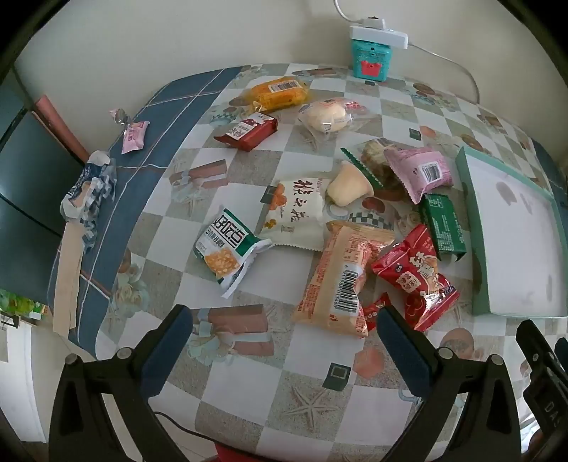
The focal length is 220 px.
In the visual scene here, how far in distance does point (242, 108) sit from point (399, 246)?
340 mm

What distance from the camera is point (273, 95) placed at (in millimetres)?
280

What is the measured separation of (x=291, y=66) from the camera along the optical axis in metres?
0.382

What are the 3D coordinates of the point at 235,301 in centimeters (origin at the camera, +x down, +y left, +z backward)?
(5.7, 4.7, -20.9)

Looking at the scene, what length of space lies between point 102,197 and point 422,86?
71.2 cm

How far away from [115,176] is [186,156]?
0.169m

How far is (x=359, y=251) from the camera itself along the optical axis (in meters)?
0.167

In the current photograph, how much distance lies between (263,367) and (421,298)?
0.500 feet

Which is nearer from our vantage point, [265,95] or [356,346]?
[356,346]

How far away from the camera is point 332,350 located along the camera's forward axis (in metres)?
0.179

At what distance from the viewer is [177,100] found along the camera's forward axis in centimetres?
40.2

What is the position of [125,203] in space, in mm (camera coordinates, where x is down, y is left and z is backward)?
(-68, 261, -287)

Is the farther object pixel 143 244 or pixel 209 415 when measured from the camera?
pixel 143 244

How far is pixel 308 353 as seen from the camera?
18.1cm

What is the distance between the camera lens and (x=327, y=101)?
0.808 ft

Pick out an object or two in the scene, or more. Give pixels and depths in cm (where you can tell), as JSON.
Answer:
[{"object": "cream pudding cup", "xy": [348, 185], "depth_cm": 20.7}, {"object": "pink packet", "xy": [419, 171], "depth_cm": 18.3}, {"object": "barcode", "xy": [347, 291], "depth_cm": 15.8}, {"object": "dark green packet", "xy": [442, 222], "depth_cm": 18.2}, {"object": "white power strip", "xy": [378, 36]}, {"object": "wrapped pale bun", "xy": [327, 116], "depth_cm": 23.8}]

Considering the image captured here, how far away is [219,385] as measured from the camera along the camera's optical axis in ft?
0.573

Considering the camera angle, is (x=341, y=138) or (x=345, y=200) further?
(x=341, y=138)
